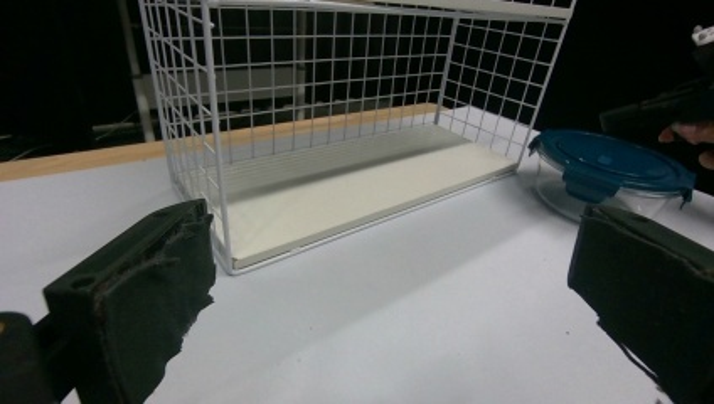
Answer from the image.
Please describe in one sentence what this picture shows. Two dark gripper fingers are spread apart above a white tabletop, facing a white wire rack with a pale board at its base and a clear container with a blue-teal lid to its right.
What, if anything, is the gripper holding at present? The gripper is not holding anything.
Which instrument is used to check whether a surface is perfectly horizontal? A spirit level
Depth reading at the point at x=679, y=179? 0.360 m.
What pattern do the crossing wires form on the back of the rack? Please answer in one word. Grid
